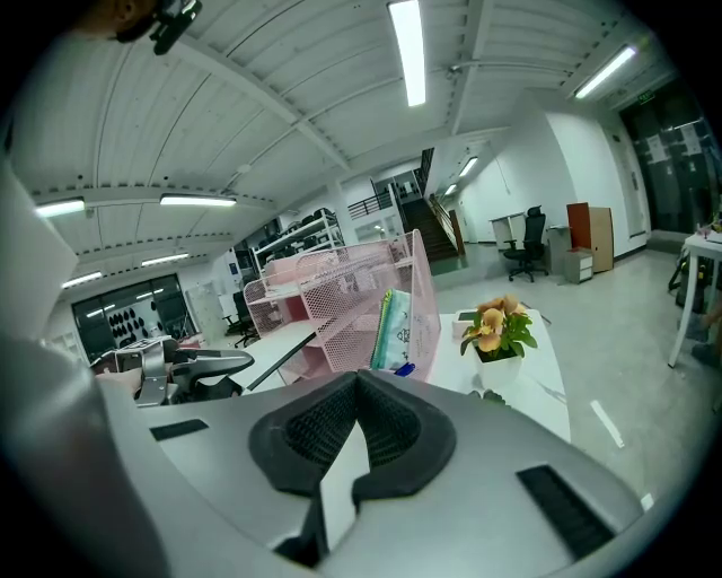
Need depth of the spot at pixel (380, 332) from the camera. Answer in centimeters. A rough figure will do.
28 cm.
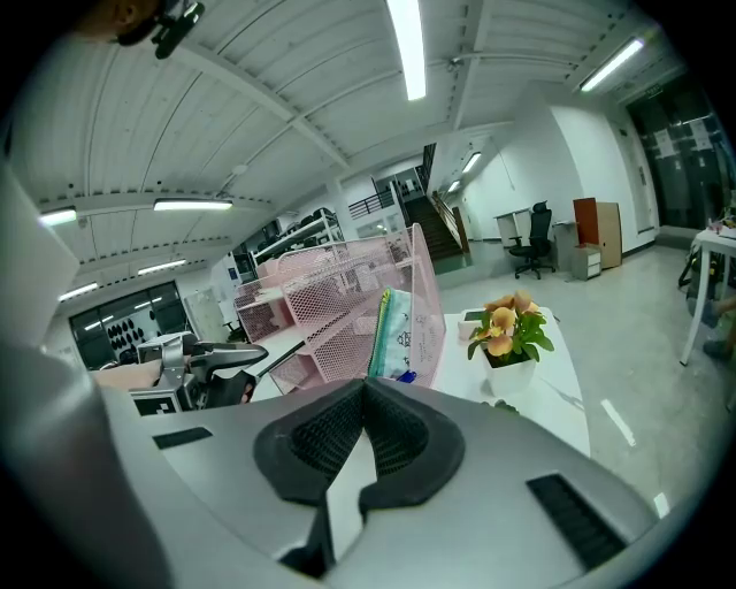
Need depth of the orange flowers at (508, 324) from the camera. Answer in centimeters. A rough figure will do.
18 cm.
